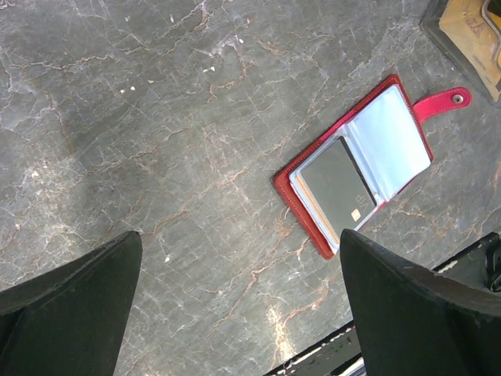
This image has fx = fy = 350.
<question>What's the approach-axis offset to the card holder seen at <383, 139> from the fingertips?
[A] 10.9 centimeters [B] 16.3 centimeters</question>
<answer>B</answer>
<question>how much to nudge the hand left or right for the card holder seen at <383, 139>
[A] left: 13.4 centimeters [B] right: 13.4 centimeters</question>
<answer>B</answer>
